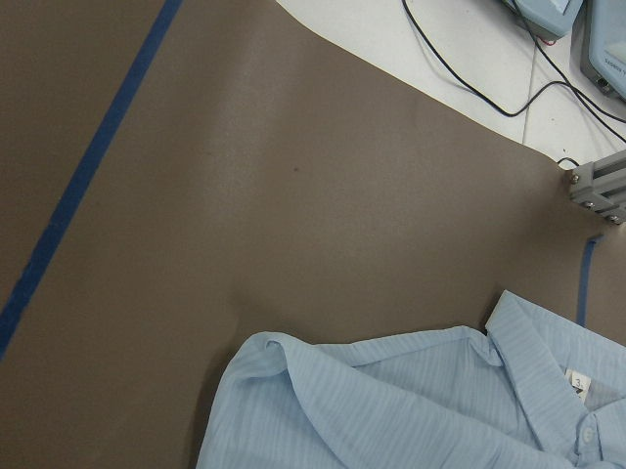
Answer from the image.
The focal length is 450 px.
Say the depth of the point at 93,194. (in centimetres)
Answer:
26.5
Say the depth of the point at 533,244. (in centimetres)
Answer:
38.8
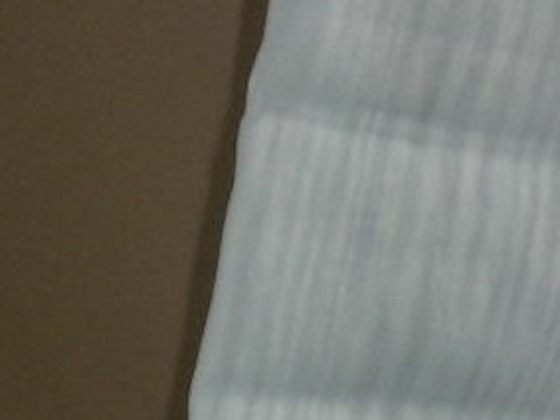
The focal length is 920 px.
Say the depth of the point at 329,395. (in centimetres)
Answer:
14.5
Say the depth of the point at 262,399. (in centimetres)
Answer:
14.4
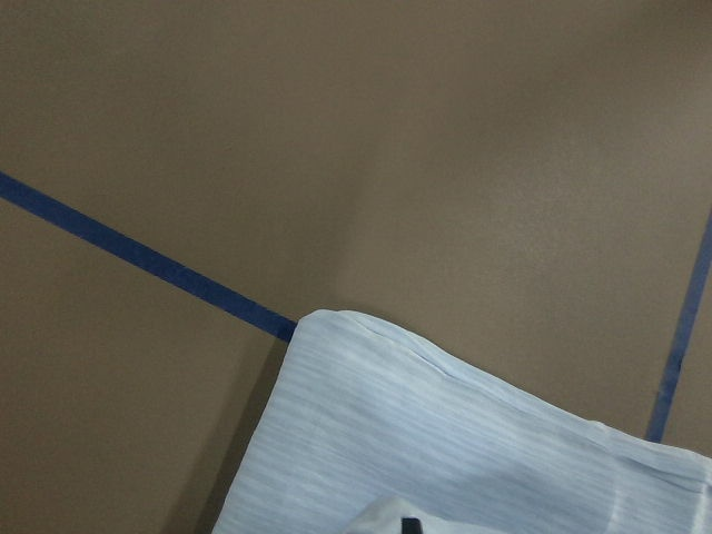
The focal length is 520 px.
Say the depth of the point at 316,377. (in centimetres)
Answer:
23.5
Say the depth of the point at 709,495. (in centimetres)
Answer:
26.8
